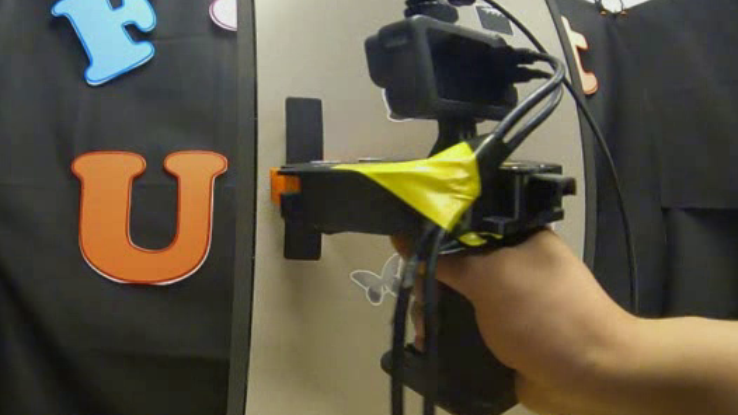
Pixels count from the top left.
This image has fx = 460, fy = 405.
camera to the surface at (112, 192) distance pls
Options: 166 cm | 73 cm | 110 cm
73 cm

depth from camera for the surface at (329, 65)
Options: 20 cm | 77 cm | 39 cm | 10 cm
39 cm

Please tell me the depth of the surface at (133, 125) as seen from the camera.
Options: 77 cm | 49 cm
77 cm

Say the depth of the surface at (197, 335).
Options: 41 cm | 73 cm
73 cm

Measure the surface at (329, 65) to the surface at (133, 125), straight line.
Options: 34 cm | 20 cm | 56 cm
56 cm

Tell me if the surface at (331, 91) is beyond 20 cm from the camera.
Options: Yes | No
Yes

